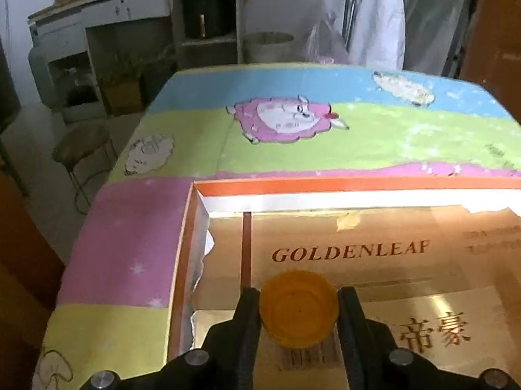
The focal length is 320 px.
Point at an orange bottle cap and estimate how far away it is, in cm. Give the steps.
Pixel: (299, 304)
Edges: (298, 270), (298, 348)
Apparent size = 348 - 270 = 78 px
Physical size ≈ 3.0 cm
Distance from the camera = focal length × physical size / apparent size = 320 × 3.0 / 78 = 12.3 cm
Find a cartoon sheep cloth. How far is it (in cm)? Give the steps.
Pixel: (267, 119)
Edges: (238, 121), (338, 116)
Apparent size = √((338 - 238)² + (121 - 116)²) = 100 px
Physical size ≈ 11.1 cm
Distance from the camera = focal length × physical size / apparent size = 320 × 11.1 / 100 = 35.5 cm
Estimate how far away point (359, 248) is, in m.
0.220
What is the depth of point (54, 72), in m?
1.310
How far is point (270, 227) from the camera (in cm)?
23.0
